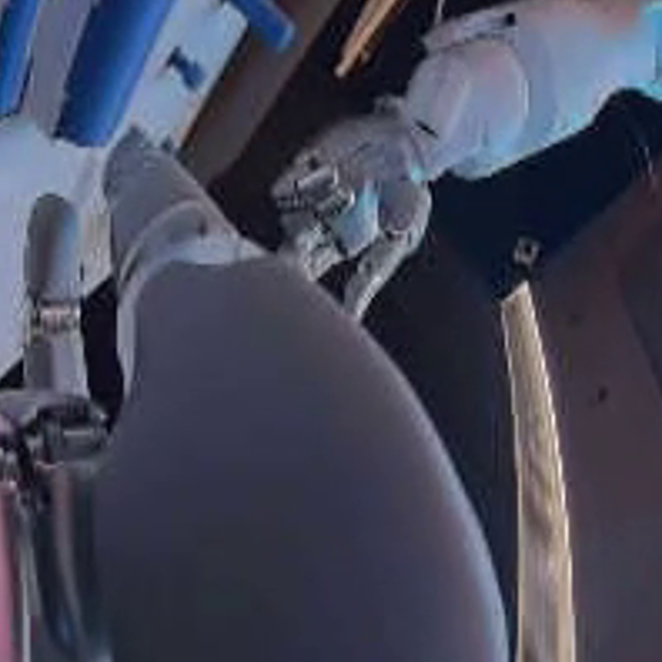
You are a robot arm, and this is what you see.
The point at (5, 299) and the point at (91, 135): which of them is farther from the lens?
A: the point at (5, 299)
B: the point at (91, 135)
A: the point at (5, 299)
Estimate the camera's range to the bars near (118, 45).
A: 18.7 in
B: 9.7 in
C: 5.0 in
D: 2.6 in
C: 5.0 in
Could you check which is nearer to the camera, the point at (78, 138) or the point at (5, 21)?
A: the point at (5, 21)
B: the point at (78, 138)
A: the point at (5, 21)
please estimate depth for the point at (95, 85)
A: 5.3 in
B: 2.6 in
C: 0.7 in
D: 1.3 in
A: 5.3 in
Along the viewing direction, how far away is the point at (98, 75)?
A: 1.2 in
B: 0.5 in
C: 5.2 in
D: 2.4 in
C: 5.2 in
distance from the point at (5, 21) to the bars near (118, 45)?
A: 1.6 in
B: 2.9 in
A: 1.6 in
